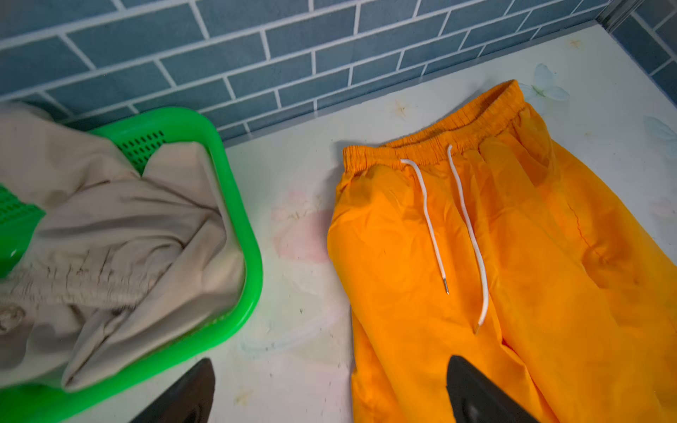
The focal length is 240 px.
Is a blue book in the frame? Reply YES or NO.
NO

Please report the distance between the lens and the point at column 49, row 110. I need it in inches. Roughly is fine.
10

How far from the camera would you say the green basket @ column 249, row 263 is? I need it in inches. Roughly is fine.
9

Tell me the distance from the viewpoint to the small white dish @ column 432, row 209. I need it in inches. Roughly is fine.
not in the image

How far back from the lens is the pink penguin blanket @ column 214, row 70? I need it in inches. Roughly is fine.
no pink penguin blanket visible

